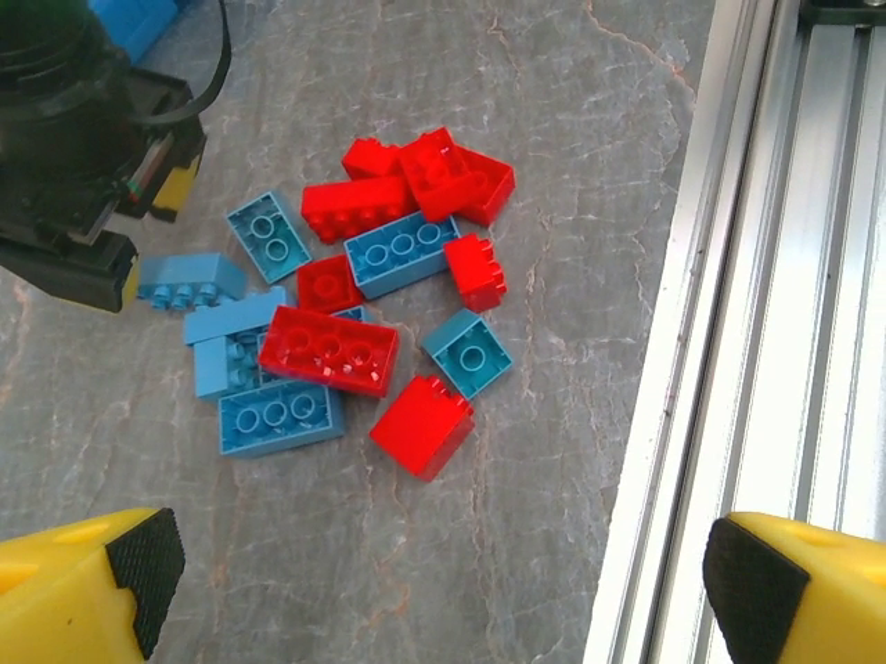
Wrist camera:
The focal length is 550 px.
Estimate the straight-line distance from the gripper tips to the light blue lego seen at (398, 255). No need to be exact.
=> ~23 cm
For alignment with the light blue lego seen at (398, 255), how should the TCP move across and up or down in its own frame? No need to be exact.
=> Left: 3 cm / down: 2 cm
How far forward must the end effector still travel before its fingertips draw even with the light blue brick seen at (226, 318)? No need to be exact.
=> ~21 cm
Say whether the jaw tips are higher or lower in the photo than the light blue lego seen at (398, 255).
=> Lower
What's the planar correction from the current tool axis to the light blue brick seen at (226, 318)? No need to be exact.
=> Left: 12 cm / down: 5 cm
